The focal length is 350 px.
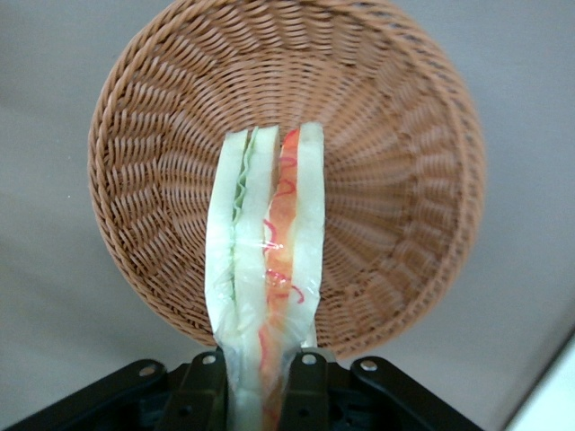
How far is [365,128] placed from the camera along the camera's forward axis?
0.273m

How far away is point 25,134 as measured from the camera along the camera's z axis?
0.320m

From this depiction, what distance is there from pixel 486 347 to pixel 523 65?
0.250 meters

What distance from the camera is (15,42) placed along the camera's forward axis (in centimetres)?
29.6

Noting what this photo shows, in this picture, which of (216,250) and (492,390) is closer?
(216,250)

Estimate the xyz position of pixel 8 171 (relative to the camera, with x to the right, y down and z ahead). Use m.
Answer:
(-0.271, -0.047, 0.334)

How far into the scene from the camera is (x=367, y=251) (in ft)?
0.997

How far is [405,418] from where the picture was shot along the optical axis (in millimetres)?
90

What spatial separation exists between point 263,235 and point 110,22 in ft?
0.855

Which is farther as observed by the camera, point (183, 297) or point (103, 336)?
point (103, 336)

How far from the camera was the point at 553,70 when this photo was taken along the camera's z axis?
0.258 metres

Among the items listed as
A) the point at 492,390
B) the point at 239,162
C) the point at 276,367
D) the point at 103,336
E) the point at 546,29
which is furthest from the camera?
the point at 103,336

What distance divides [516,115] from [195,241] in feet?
0.941

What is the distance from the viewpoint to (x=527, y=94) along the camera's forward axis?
26.5 cm

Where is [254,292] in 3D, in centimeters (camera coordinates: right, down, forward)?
(-1.3, 2.7, 12.8)

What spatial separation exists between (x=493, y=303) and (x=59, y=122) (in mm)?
430

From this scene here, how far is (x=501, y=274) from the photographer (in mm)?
311
